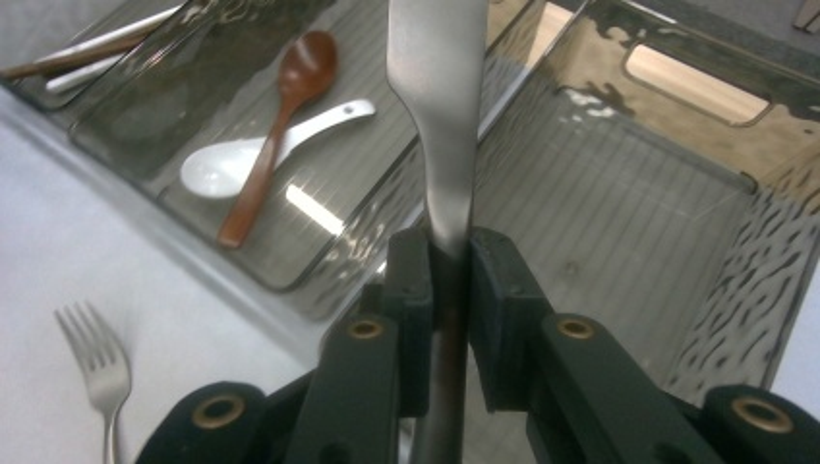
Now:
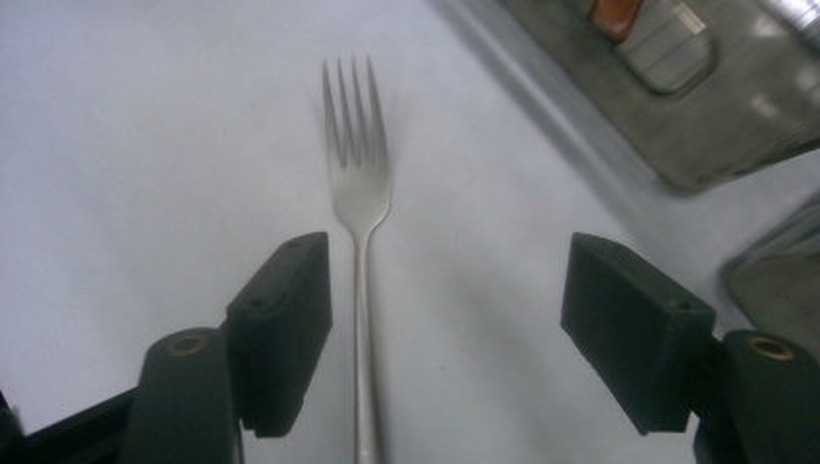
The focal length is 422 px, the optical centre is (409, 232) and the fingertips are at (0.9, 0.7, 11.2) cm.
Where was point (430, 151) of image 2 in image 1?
[154, 341]
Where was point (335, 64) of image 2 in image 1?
[64, 310]
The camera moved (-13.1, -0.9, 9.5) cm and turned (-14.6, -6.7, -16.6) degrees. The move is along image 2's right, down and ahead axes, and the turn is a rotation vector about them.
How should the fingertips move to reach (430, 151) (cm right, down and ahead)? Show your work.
Match in image 1: (154, 341)
Lens distortion: small
Corrected for the turn = (154, 341) rotated by (14.6, 6.7, 16.6) degrees = (215, 165)
Shift in x = 215 - 430 = -215 px
Pixels from centre = 215 - 409 = -194 px
Depth = (focal length * move right - pixels from centre * move ahead) / shift = (422 * (-13.1) - (-194) * 9.5) / (-215) = (-5528.2 - (-1843)) / (-215) = -3685.2 / (-215) = 17.1 cm
Right of the camera = (x - centre x) * depth / focal length = (430 - 409) * 17.1 / 422 = 0.9 cm
Down from the camera = (y - centre y) * depth / focal length = (151 - 232) * 17.1 / 422 = -3.3 cm
Offset = (right, down, depth) - fingertips = (0.9, -3.3, 17.1) - (0.9, 0.7, 11.2) = (0.0, -4.0, 5.9) cm
Between the fingers? no
